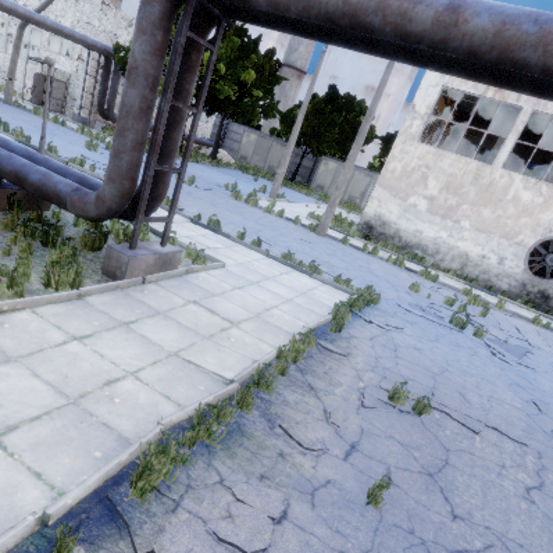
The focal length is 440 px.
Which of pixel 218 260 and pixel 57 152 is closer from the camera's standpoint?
pixel 218 260

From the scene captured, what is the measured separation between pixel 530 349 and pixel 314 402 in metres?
11.1

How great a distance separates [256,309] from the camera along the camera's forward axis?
31.6 ft

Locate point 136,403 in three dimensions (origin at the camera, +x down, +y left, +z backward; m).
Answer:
(1.54, 1.69, -5.04)

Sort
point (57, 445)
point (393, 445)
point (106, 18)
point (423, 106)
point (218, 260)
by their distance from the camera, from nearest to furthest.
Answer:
point (57, 445)
point (393, 445)
point (218, 260)
point (423, 106)
point (106, 18)

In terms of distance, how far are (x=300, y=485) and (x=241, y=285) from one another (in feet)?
21.2

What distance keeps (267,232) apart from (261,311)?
914 cm

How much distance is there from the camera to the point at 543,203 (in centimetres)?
2295

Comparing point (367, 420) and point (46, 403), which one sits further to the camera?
point (367, 420)

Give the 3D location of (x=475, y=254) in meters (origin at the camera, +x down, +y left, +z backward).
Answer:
(-0.84, -9.81, -24.15)

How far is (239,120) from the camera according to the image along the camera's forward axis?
138 feet

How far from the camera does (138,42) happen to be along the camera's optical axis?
24.8ft

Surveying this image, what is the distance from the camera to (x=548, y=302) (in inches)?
913

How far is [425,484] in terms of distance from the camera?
5.75 metres

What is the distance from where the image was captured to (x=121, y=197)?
822cm

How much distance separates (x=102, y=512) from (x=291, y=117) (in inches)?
1736

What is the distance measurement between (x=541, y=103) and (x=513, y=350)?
13.9 metres

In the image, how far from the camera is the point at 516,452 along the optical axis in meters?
7.65

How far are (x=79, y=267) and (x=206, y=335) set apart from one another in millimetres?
2504

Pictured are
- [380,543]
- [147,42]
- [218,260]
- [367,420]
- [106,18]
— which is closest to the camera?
[380,543]

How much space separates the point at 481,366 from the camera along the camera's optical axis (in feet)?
38.0

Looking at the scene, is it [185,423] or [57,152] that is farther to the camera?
[57,152]

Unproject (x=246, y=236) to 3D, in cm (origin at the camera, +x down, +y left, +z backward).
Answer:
(-131, 117, -1626)
